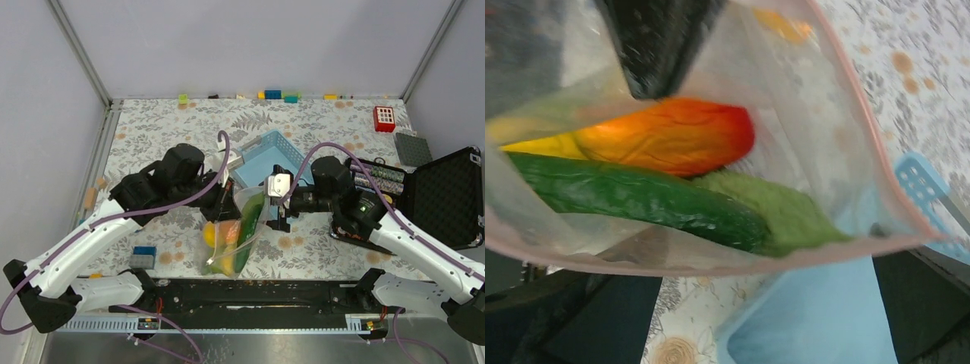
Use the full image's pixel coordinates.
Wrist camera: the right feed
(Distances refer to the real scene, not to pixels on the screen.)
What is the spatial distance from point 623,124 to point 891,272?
0.520 feet

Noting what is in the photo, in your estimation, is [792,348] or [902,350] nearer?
[902,350]

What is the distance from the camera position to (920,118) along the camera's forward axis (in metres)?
0.50

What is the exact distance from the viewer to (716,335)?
13.84 inches

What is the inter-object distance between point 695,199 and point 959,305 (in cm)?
11.3

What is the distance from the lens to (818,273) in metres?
0.39

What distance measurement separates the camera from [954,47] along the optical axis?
565 millimetres

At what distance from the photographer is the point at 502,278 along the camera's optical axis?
33.2 centimetres

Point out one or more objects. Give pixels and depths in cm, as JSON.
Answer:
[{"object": "cucumber", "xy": [631, 197], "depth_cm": 16.0}]

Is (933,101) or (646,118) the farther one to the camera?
(933,101)

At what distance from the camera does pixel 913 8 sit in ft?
1.87

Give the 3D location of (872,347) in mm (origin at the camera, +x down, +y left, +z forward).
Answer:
(185, -163, 379)

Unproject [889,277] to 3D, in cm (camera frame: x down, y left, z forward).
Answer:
(3.4, -5.7, 11.9)

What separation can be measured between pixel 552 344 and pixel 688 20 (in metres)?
0.09

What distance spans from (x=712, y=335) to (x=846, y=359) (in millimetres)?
151

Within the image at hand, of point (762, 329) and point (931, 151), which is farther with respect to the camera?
point (931, 151)

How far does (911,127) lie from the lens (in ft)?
1.60

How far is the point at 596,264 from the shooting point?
0.339 feet
